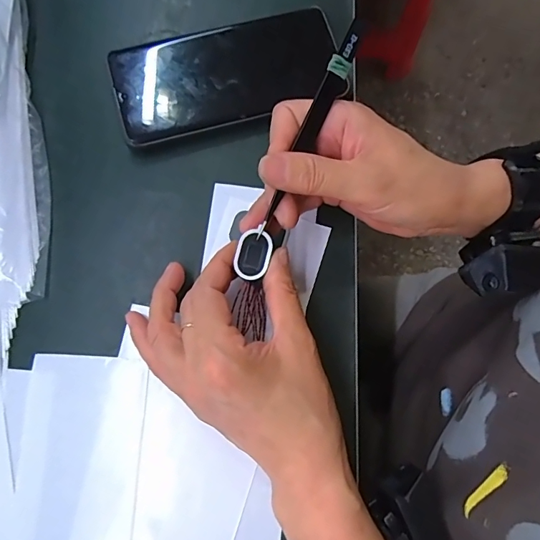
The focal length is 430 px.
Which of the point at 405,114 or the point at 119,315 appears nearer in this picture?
the point at 119,315

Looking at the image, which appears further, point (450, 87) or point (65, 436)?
point (450, 87)

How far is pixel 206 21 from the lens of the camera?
0.327m

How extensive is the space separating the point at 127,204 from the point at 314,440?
193mm

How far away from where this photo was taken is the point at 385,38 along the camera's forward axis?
1.002 metres

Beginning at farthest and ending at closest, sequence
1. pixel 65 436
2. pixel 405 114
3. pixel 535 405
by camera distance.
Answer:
pixel 405 114, pixel 65 436, pixel 535 405

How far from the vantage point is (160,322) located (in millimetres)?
253

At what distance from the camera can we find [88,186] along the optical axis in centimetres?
29.5

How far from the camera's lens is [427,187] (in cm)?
23.9

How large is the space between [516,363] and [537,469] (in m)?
0.065

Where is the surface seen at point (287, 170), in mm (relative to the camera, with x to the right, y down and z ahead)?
(9, -54, 235)

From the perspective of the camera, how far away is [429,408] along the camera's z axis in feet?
1.142

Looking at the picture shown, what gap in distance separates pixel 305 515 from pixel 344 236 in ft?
0.562

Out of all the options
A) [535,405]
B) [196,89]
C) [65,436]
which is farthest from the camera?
[196,89]

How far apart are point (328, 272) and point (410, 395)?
0.166 m

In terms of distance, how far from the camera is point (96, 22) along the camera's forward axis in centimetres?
32.3

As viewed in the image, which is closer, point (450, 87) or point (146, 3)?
point (146, 3)

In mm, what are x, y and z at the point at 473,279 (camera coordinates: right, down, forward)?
(128, 6, 275)

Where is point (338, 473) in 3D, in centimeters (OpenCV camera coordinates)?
(3.5, 10.5, 22.4)

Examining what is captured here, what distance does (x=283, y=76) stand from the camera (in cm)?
31.2

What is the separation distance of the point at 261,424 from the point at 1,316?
18.5 cm

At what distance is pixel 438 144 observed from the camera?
1104mm

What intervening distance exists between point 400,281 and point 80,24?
386 millimetres
